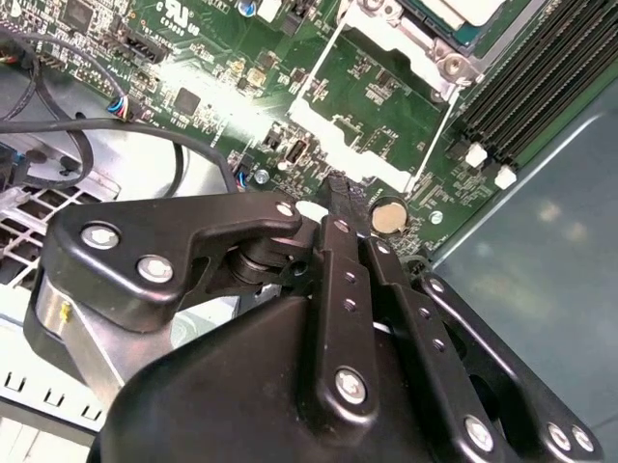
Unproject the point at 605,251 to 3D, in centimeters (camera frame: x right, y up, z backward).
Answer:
(16.8, -1.2, -21.3)

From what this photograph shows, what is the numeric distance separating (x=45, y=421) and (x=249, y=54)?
20.9 centimetres

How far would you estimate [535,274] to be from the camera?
226 millimetres

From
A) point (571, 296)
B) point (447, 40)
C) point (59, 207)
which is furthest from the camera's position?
point (571, 296)

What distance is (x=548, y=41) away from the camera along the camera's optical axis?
16.9 centimetres

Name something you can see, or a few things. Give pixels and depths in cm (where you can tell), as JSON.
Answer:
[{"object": "coin battery", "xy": [389, 216], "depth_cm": 21.4}, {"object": "cpu", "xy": [462, 11]}, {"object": "raised metal load plate", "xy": [371, 105], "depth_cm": 18.8}]

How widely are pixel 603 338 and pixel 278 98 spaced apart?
260mm

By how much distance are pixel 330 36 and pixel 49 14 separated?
12.9cm

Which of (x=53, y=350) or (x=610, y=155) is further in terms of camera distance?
(x=610, y=155)

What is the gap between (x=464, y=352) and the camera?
10.6 cm

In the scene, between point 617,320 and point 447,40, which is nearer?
point 447,40

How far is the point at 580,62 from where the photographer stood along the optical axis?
17.2 centimetres

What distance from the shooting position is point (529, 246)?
8.44 inches

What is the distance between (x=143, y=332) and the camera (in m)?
0.071

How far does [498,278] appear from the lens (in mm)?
228

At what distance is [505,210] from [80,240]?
0.658 ft

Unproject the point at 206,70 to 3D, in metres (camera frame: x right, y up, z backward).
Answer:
(-0.049, 0.076, -0.183)

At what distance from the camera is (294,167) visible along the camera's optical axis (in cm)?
20.7
